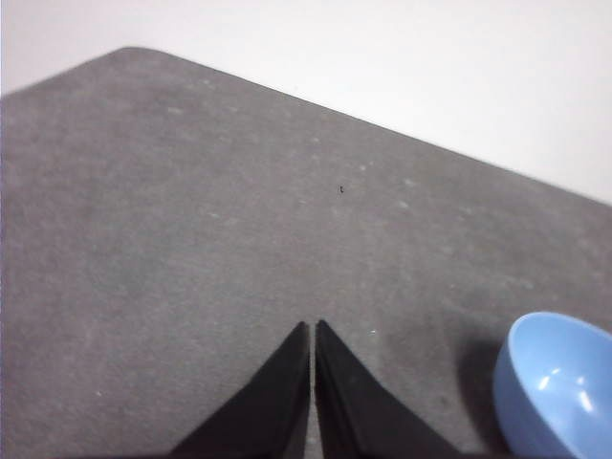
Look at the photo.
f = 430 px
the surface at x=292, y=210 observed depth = 41.0 centimeters.
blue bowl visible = YES.
